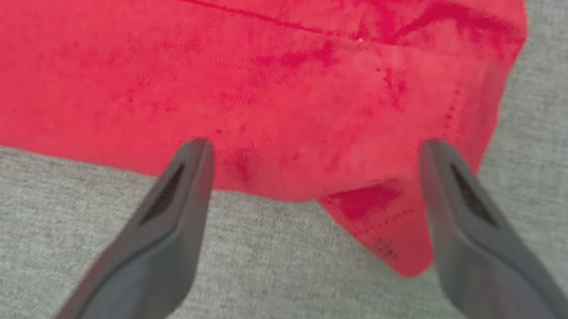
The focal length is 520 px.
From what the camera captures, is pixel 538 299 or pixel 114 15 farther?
pixel 114 15

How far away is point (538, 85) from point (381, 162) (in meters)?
0.05

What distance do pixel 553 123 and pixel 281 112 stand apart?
0.258 ft

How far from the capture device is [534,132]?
5.77 inches

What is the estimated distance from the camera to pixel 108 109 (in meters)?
0.16

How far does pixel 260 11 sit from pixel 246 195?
0.178 ft

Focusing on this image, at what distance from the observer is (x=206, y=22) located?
15.3cm

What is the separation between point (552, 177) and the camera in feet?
0.48

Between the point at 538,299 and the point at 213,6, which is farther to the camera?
the point at 213,6

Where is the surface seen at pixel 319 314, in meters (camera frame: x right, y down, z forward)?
(0.010, 0.043, 0.148)

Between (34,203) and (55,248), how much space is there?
15 mm

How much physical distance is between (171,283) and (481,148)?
9.6cm

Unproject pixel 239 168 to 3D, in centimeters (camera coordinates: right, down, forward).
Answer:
(-1.3, 0.2, 15.0)

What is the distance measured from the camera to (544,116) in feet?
0.48

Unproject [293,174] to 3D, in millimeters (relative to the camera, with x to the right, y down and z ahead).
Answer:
(3, 4, 146)

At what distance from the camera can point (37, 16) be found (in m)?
0.16

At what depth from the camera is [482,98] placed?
0.14 metres

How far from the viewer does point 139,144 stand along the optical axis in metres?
0.15

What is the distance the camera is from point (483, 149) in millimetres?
144

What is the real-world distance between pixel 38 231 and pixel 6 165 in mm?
23
